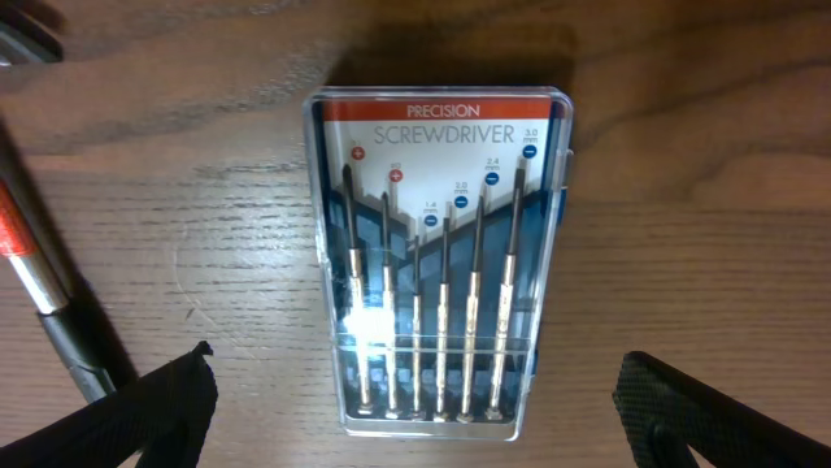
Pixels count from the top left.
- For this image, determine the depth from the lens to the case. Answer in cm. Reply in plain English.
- The camera is separated from the case by 12.7 cm.
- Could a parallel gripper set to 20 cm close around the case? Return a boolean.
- True
